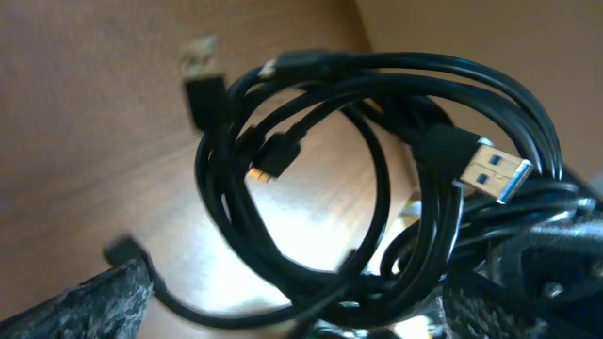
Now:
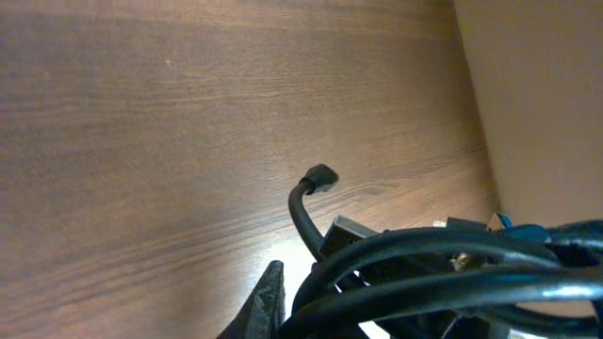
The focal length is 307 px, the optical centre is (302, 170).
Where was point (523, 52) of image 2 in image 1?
out of view
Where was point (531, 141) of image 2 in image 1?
[410, 36]
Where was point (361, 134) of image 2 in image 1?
[228, 47]
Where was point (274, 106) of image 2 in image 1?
[96, 22]
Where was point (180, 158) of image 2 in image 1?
out of view
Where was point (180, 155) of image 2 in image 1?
out of view
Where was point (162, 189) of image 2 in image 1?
out of view
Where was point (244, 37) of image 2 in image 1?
out of view
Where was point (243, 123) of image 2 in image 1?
[51, 49]
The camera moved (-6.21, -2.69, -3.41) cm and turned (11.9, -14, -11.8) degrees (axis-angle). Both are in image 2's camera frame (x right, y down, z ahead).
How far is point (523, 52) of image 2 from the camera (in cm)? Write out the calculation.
In image 1: out of view, so can't triangulate
Estimated depth ≈ 67.0 cm
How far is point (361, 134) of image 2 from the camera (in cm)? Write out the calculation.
In image 1: (228, 47)
Lens distortion: small
Corrected for the turn = (228, 47) rotated by (-11.9, 14, 11.8) degrees = (324, 114)
Disparity in x = 324 - 361 = -37 px
Pixels from centre = 324 - 302 = 22 px
Depth = (focal length · move right - pixels from centre · move ahead) / disparity = (307 · (-6.21) - 22 · (-3.41)) / (-37) = (-1906.47 - (-75.02)) / (-37) = -1831.45 / (-37) = 49.5 cm
